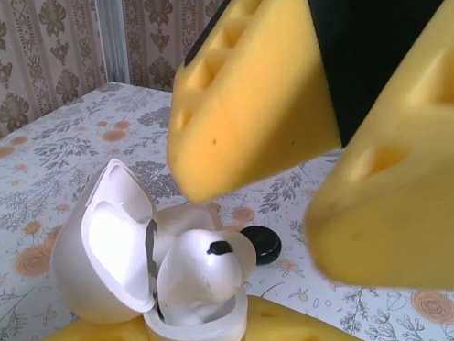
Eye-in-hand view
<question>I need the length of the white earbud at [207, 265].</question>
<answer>2.1 centimeters</answer>
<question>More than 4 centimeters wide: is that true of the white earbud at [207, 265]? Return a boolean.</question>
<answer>false</answer>
